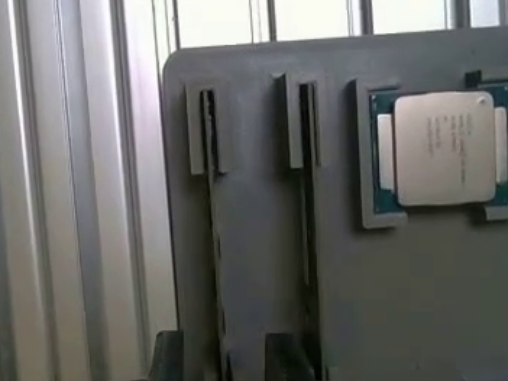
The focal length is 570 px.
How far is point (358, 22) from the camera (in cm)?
23.3
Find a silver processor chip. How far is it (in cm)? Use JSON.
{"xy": [443, 129], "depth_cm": 21.3}
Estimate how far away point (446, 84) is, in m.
0.225
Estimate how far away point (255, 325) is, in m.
0.234
